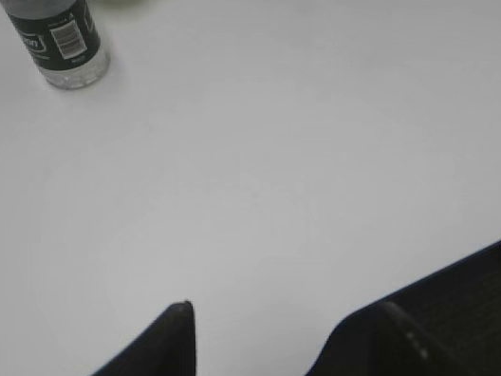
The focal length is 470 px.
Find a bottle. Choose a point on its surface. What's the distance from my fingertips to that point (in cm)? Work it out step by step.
Where the fingertips would meet: at (279, 334), depth ≈ 12.0 cm
Bottle: at (56, 28), depth ≈ 35.7 cm
Forward = object depth - fingertip depth = 35.7 - 12.0 = 23.7 cm
Right of the fingertips ≈ -16.5 cm
Down from the fingertips ≈ -17.0 cm
Straight-line distance = √(forward² + right² + down²) = √(23.7² + (-16.5)² + (-17.0)²) = 33.5 cm
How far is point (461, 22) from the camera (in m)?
0.466
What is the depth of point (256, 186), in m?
0.375
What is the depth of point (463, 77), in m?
0.433
